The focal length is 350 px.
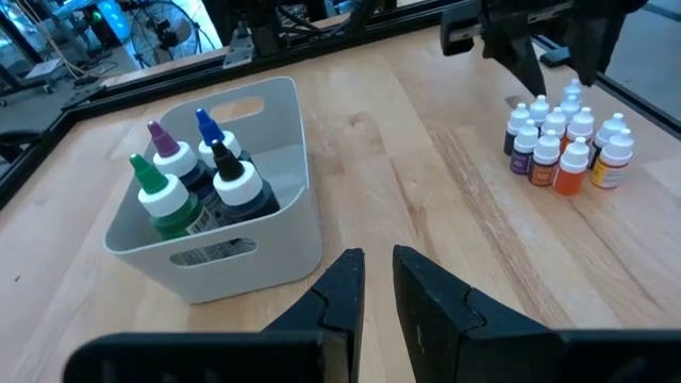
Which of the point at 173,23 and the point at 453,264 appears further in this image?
the point at 173,23

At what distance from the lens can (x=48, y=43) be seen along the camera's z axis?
3.34 m

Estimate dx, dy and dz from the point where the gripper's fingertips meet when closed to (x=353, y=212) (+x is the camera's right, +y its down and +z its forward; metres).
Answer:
(-0.001, -0.004, 0.195)

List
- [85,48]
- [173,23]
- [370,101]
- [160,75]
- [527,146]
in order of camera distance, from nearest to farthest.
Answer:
[527,146]
[370,101]
[160,75]
[173,23]
[85,48]

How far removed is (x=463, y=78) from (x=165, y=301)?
1.309ft

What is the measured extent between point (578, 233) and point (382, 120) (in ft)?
0.74

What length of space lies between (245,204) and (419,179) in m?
0.17

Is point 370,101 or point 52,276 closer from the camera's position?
point 52,276

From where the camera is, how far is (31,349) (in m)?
0.27

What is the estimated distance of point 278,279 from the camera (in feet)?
0.85

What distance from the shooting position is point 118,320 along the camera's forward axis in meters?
0.27

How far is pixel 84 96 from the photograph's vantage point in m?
0.60

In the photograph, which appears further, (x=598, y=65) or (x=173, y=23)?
(x=173, y=23)

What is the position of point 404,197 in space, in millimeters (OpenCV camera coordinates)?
(54, 2, 304)

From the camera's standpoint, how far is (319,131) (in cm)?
40.7

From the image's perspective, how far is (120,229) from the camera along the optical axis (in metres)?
0.24

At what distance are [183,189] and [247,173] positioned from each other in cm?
4.9

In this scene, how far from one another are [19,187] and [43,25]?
4.06 meters

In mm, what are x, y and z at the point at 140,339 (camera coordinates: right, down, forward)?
(-21, 15, 36)

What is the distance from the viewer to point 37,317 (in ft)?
0.96

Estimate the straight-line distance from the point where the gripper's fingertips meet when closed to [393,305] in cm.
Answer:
14.0

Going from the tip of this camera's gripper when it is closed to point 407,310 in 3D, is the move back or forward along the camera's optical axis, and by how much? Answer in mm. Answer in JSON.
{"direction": "back", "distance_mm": 20}

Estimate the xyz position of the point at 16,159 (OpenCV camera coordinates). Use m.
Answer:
(-0.469, -0.052, 0.490)

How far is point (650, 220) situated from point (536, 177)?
7.7 cm

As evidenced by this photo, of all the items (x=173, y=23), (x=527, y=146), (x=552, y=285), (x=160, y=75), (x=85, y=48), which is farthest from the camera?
(x=85, y=48)

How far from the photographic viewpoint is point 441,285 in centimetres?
7.6

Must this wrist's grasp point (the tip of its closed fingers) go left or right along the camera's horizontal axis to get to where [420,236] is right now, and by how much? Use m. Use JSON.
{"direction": "right", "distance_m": 0.051}
